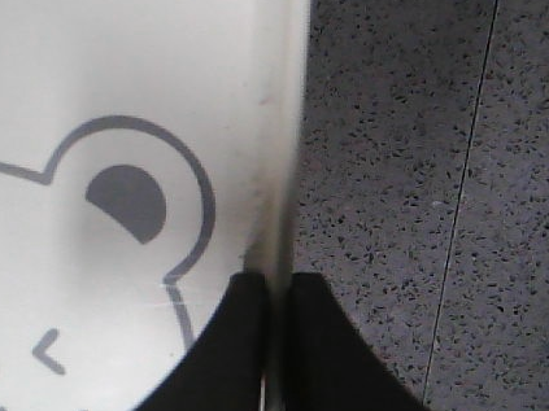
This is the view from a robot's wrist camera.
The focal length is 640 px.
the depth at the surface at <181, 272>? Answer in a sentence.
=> From the viewpoint of this photo, the surface at <181, 272> is 0.134 meters away.
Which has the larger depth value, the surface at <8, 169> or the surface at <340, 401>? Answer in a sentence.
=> Of the surface at <8, 169> and the surface at <340, 401>, the more distant from the viewpoint is the surface at <8, 169>.
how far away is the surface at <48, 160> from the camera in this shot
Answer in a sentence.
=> From the lens, the surface at <48, 160> is about 0.133 meters away.
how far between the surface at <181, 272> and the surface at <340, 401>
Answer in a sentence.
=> The distance from the surface at <181, 272> to the surface at <340, 401> is 0.063 meters.
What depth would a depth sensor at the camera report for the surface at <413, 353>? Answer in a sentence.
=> Along the camera's viewing axis, the surface at <413, 353> is 0.288 meters out.
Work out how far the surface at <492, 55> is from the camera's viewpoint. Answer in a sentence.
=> In this image, the depth of the surface at <492, 55> is roughly 0.285 meters.
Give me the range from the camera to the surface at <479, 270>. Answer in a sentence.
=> In this image, the depth of the surface at <479, 270> is roughly 0.284 meters.
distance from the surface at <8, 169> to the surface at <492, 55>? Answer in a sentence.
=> In the real scene, the surface at <8, 169> and the surface at <492, 55> are separated by 0.223 meters, point to point.
